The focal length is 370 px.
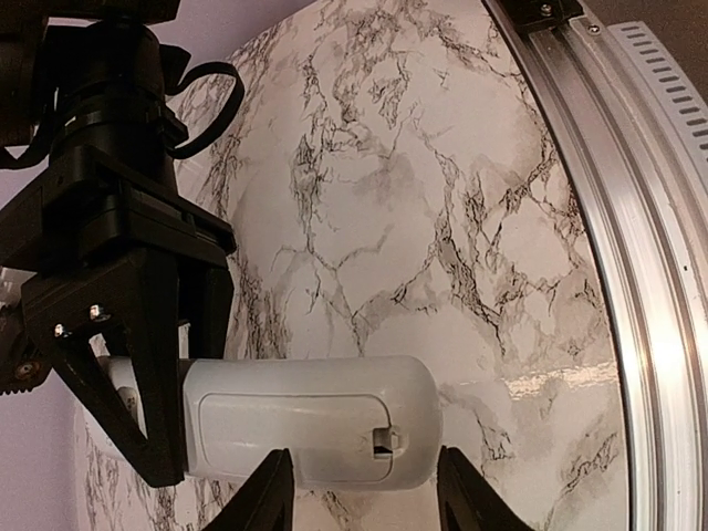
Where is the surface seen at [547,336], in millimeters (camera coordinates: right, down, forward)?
(107, 36, 194)

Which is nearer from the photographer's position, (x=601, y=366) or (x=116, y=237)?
(x=116, y=237)

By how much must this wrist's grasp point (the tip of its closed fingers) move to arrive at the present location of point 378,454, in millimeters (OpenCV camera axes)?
(4, -1, 6)

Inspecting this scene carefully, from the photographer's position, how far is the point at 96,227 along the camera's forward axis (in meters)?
0.09

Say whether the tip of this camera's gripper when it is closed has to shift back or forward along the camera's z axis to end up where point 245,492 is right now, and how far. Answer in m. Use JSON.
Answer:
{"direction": "back", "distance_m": 0.024}

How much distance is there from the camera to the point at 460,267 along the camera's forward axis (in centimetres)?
23.4

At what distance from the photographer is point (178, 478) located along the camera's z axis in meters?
0.10

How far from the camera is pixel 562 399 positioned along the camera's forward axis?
0.18 m

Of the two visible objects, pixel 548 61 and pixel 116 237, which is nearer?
pixel 116 237

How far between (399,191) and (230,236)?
0.483 feet

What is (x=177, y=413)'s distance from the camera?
0.10 metres

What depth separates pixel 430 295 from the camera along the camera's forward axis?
238 millimetres

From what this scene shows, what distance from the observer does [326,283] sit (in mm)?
283

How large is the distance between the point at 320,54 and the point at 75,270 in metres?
0.40

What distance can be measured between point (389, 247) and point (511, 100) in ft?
0.49

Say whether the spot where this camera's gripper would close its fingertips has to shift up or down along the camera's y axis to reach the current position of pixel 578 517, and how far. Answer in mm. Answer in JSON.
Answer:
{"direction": "down", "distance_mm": 81}

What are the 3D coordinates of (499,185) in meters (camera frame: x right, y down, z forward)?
(0.094, -0.060, 0.237)

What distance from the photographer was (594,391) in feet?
0.56

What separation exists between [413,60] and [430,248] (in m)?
0.20

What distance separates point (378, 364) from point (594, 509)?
0.16m

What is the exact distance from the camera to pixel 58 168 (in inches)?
3.16

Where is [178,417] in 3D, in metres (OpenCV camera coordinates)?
(-0.059, 0.046, 0.105)

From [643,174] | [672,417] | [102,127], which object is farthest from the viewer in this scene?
[643,174]

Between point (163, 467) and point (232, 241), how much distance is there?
4.16 inches

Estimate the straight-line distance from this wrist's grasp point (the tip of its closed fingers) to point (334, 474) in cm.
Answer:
1.3

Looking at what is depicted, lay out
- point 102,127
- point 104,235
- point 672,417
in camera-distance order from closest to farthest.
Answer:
point 104,235
point 102,127
point 672,417

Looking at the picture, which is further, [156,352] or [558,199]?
[558,199]
